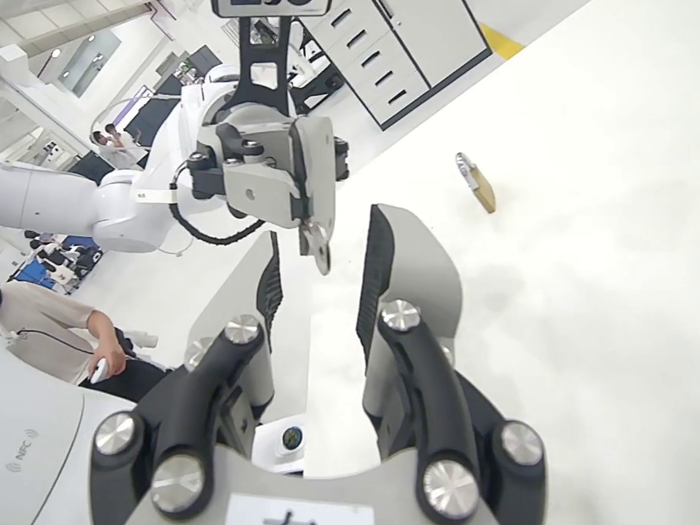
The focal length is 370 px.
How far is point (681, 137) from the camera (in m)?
0.27
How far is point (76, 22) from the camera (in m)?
5.23
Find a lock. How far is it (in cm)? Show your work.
Position in the image: (474, 181)
Opposite edges: (457, 153), (495, 209)
Size in pixels = √((495 - 457)² + (209 - 153)²) = 68 px
True size ≈ 6.7 cm
Depth = focal length × true size / size in pixels = 370 × 6.7 / 68 = 36.5 cm
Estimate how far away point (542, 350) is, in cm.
25.5
